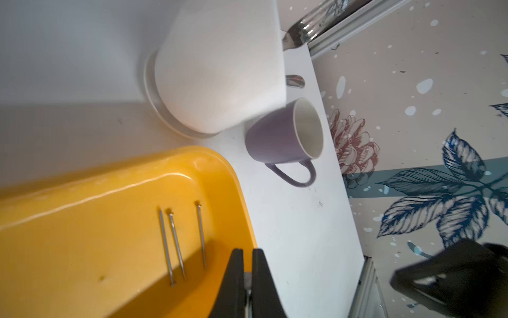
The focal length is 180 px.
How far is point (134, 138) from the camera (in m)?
0.186
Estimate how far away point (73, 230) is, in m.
0.143
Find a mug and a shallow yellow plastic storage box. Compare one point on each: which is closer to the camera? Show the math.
Mug: pixel (284, 138), depth ≈ 23.1 cm
Shallow yellow plastic storage box: pixel (83, 259), depth ≈ 14.5 cm
Comparison: 14.5 < 23.1
Answer: shallow yellow plastic storage box
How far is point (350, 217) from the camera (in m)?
0.578
